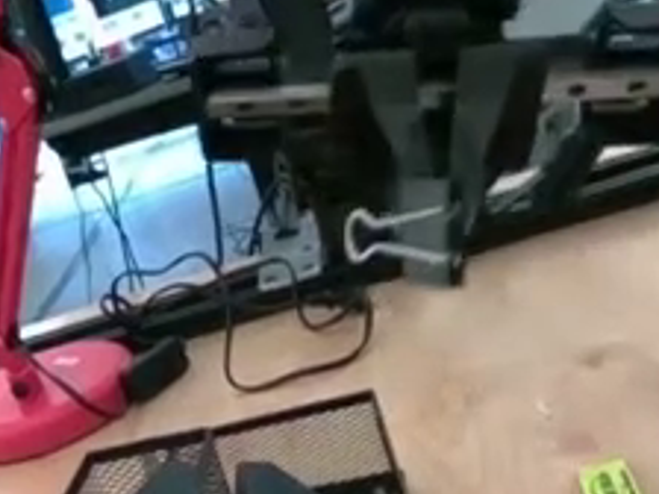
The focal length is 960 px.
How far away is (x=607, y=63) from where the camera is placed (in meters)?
0.375

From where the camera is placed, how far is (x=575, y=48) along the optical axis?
1.218 ft

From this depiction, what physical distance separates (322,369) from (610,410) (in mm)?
189

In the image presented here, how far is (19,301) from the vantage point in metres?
0.614

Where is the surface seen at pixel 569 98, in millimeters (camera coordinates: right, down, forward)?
(85, -54, 386)

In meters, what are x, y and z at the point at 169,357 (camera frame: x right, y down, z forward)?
(-0.114, 0.079, 0.672)

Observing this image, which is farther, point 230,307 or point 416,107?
point 230,307

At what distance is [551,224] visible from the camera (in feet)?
2.414

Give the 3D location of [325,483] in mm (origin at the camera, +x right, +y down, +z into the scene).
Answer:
(-3, 116, 467)

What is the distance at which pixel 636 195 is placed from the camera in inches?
28.80

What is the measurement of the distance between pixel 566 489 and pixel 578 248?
0.286m

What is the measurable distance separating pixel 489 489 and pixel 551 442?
0.142ft

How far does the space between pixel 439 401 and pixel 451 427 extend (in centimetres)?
3.0

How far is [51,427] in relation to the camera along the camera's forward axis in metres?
0.610

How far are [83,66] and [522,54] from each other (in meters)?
1.120

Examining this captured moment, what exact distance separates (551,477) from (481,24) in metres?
0.201

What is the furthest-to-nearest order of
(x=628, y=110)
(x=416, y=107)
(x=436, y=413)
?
(x=436, y=413)
(x=628, y=110)
(x=416, y=107)

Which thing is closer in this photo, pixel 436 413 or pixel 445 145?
pixel 445 145

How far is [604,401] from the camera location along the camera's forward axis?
491 millimetres

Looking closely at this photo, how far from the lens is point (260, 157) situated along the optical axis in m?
0.398

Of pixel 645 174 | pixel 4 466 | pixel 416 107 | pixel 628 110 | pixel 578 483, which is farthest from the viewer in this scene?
pixel 645 174

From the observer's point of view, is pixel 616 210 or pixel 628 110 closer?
pixel 628 110

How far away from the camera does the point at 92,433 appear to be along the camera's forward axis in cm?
61.8
